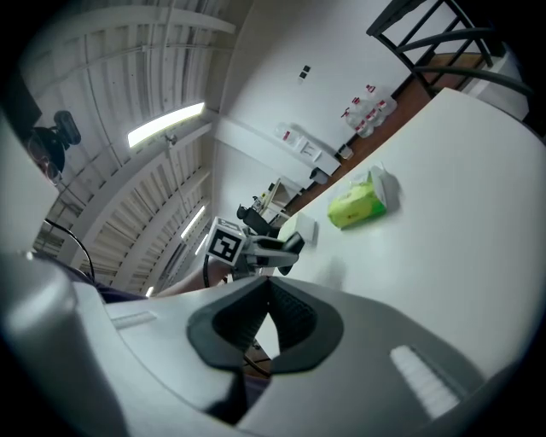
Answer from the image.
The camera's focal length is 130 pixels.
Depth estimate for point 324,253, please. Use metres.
0.33 metres

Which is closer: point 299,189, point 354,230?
point 354,230

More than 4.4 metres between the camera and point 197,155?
no

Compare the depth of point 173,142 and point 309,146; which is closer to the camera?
point 173,142

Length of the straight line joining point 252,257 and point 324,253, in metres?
0.20 metres

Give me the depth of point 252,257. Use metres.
0.24 metres

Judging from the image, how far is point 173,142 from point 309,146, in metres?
2.20 metres

